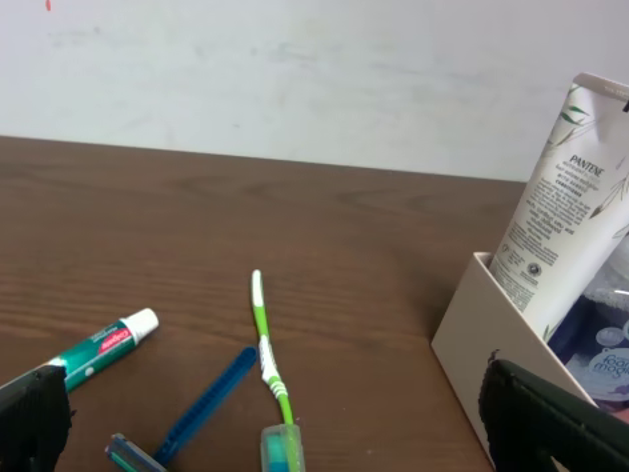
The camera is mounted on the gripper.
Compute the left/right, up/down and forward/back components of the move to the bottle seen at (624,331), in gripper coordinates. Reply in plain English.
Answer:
It's 22.2 centimeters to the right, 9.9 centimeters down and 14.2 centimeters forward.
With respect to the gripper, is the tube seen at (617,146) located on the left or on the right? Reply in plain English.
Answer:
Confirmed: right.
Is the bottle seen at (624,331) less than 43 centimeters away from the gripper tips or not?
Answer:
yes
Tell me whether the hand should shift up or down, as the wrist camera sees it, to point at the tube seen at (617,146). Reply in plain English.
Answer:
Up, as the camera sees it.
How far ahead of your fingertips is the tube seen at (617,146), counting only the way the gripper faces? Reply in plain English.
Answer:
14.3 centimeters more.
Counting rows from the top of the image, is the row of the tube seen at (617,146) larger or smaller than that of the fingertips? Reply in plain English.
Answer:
The row number is smaller for the tube seen at (617,146).
